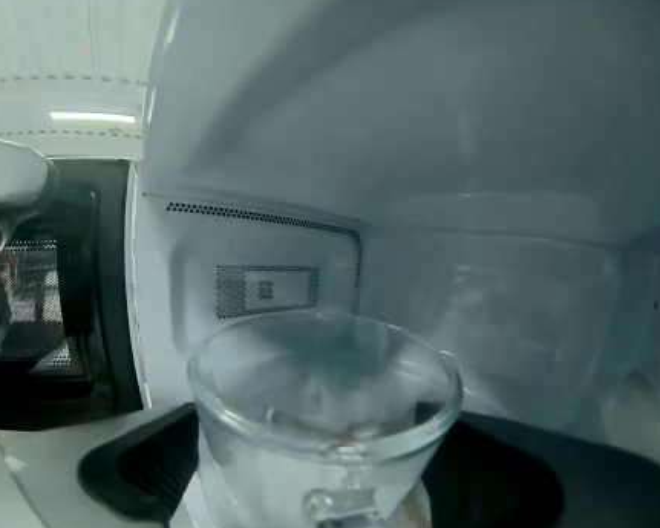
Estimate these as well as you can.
In camera coordinates, the spot at 239,282 has a depth of 22.5 centimeters.
From the viewpoint of this photo, the spot at 161,351 is 15.4 centimeters away.
Taking the spot at 161,237 as the reference, the spot at 218,196 is farther away by 2.5 centimeters.
Of the spot at 369,291 and the spot at 126,345, the one with the larger depth is the spot at 369,291.
From the viewpoint of this photo, the spot at 135,334 is 14.3 centimeters away.
